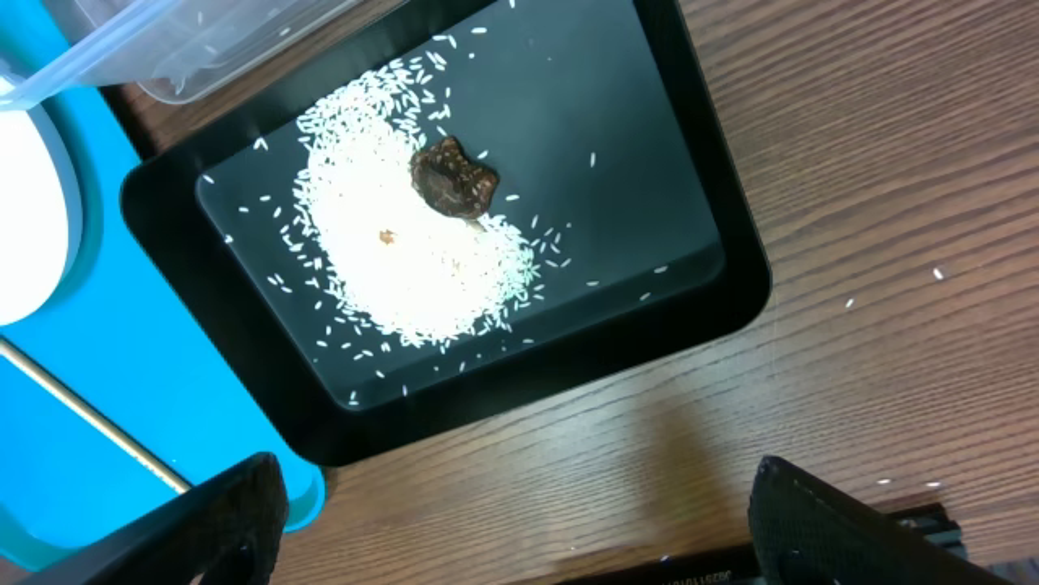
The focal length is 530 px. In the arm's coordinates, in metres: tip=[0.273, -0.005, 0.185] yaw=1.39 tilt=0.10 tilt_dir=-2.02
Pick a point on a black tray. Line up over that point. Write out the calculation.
Black tray: pixel (655, 210)
Where the gripper would land: (553, 213)
Gap right in the picture: about 0.050 m
Gap up in the picture: about 0.003 m
Picture right, in the arm's axes = (cos(yaw), sin(yaw)) = (cos(1.39), sin(1.39)) = (0.180, 0.984)
Picture up, in the arm's axes = (-sin(yaw), cos(yaw)) = (-0.984, 0.180)
Move = gap right * picture right + gap up * picture up = 0.050 * (0.180, 0.984) + 0.003 * (-0.984, 0.180) = (0.006, 0.050) m
Goal = tip + move = (0.273, -0.005) + (0.006, 0.050) = (0.279, 0.045) m
Distance to move = sqrt(0.006^2 + 0.050^2) = 0.050 m
Lined up already (within 0.02 m)? 0.050 >= 0.02, so no
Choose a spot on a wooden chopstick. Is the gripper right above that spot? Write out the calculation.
Wooden chopstick: pixel (146, 455)
Where the gripper would land: (553, 213)
Gap right in the picture: about -0.280 m
Gap up in the picture: about -0.180 m
Picture right, in the arm's axes = (cos(yaw), sin(yaw)) = (cos(1.39), sin(1.39)) = (0.180, 0.984)
Picture up, in the arm's axes = (-sin(yaw), cos(yaw)) = (-0.984, 0.180)
Move = gap right * picture right + gap up * picture up = -0.280 * (0.180, 0.984) + (-0.180) * (-0.984, 0.180) = (0.127, -0.308) m
Goal = tip + move = (0.273, -0.005) + (0.127, -0.308) = (0.400, -0.313) m
Distance to move = sqrt(0.127^2 + (-0.308)^2) = 0.333 m
Lined up (within 0.02 m)? 0.333 >= 0.02, so no
